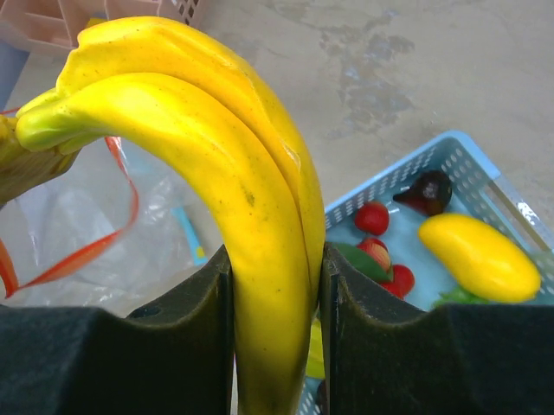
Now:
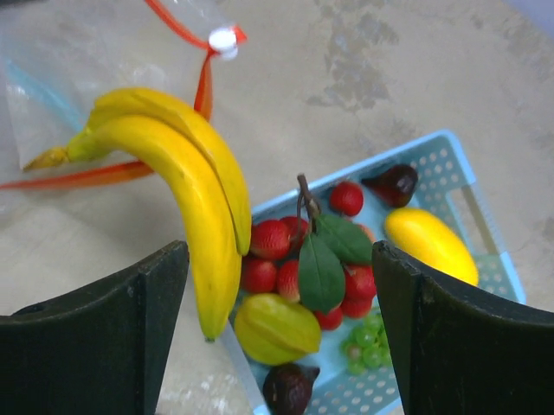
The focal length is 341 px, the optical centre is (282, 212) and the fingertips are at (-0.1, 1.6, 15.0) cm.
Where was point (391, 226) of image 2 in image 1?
[425, 237]
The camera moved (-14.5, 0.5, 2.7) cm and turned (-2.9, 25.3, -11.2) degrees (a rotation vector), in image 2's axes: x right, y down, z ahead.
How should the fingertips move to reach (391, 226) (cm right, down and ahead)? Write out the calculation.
In image 1: (425, 237)
Lens distortion: small
Corrected for the turn = (425, 237) rotated by (2.9, -25.3, 11.2) degrees = (262, 229)
Parallax in x = 262 − 391 = -129 px
Pixels from centre = 262 − 282 = -20 px
Depth = (focal length × move right − pixels from centre × move ahead) / parallax = (341 × (-14.5) − (-20) × 2.7) / (-129) = (-4944.5 − (-54)) / (-129) = -4890.5 / (-129) = 37.9 cm
Right of the camera = (x − centre x) × depth / focal length = (391 − 282) × 37.9 / 341 = 12.1 cm
Down from the camera = (y − centre y) × depth / focal length = (226 − 212) × 37.9 / 341 = 1.6 cm
From the fingertips = (right, down, depth) − fingertips = (12.1, 1.6, 37.9) − (-0.1, 1.6, 15.0) = (12.2, 0.0, 22.9) cm
Between the fingers? no
